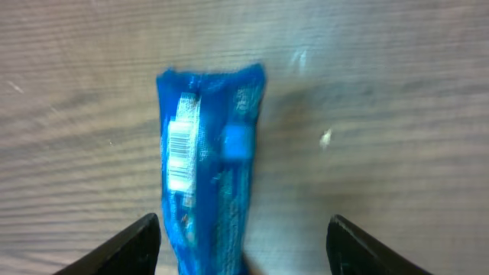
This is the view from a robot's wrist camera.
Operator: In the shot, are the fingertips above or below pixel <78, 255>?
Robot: Above.
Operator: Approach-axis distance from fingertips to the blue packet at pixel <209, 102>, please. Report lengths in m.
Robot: Approx. 0.046 meters.
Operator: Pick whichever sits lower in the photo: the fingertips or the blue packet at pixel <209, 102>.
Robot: The fingertips.
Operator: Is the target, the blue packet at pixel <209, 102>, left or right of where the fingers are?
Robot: Left.
